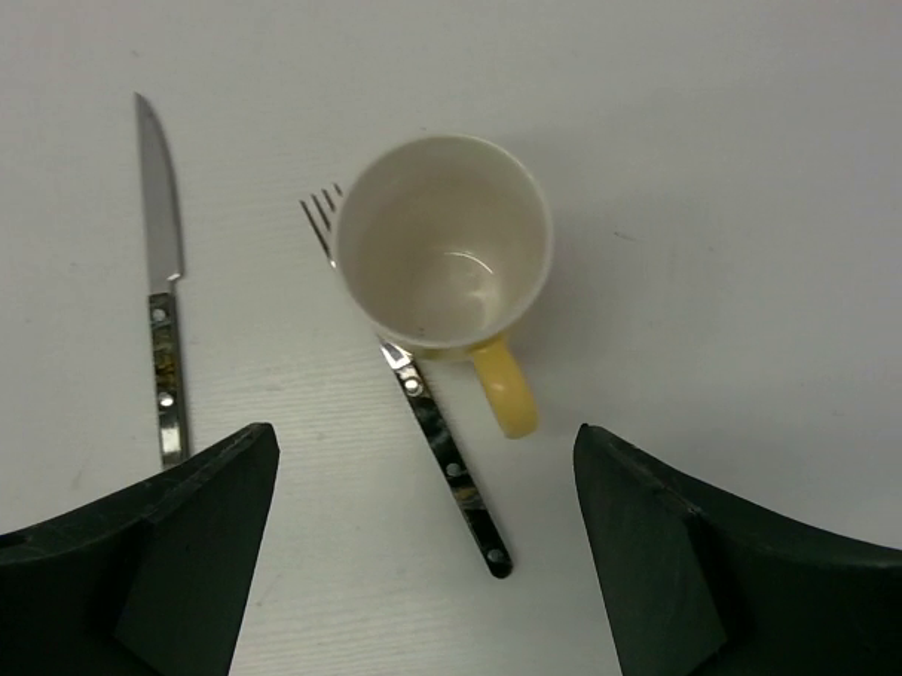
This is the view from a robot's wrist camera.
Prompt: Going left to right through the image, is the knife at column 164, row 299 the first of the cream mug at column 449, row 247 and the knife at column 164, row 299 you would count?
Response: Yes

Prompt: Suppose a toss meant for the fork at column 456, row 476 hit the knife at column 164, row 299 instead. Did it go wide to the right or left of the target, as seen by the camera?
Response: Left

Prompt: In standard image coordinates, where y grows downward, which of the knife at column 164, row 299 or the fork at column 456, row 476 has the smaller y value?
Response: The knife

